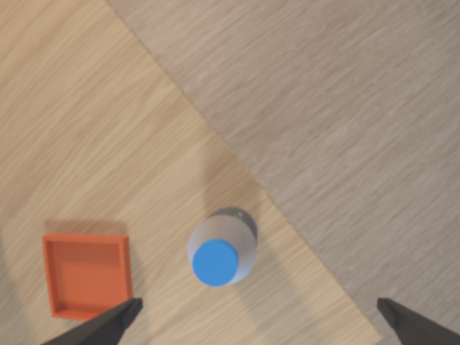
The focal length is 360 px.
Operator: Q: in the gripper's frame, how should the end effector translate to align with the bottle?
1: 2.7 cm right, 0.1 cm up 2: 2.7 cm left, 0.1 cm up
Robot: 2
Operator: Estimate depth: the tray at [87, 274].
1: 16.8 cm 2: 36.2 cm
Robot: 2
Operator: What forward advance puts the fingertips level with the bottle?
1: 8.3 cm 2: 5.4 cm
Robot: 1
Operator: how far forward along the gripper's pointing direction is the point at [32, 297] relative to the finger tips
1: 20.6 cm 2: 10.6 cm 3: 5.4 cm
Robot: 1
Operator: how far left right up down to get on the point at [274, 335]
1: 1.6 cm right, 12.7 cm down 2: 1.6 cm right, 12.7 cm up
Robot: 1
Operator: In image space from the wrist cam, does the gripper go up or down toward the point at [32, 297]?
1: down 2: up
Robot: 1
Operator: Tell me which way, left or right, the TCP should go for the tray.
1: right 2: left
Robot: 2
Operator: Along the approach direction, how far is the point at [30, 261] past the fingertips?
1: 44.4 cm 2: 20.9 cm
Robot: 2
